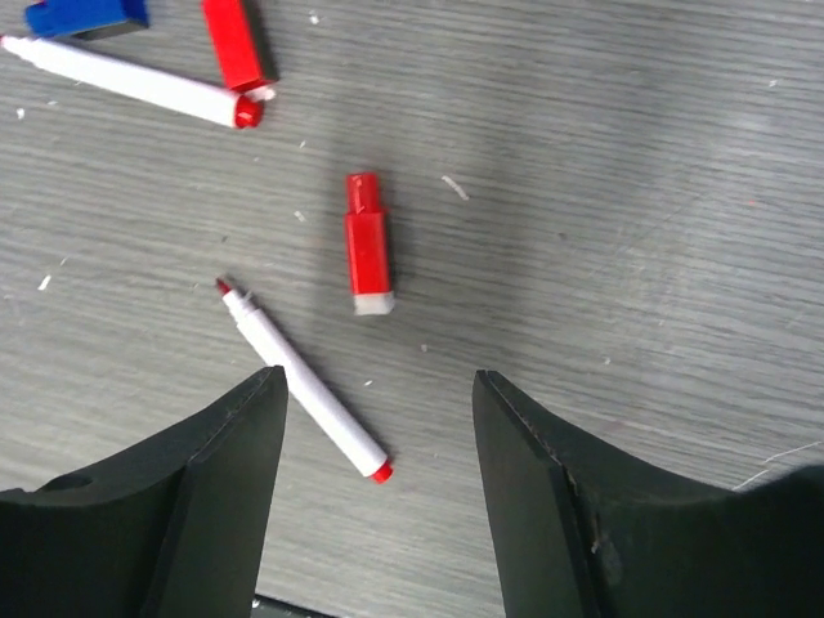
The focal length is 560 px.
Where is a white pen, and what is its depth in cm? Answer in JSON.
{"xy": [365, 453], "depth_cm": 18.7}
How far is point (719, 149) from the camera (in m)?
0.146
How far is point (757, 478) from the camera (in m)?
0.172
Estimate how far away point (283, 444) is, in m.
0.202
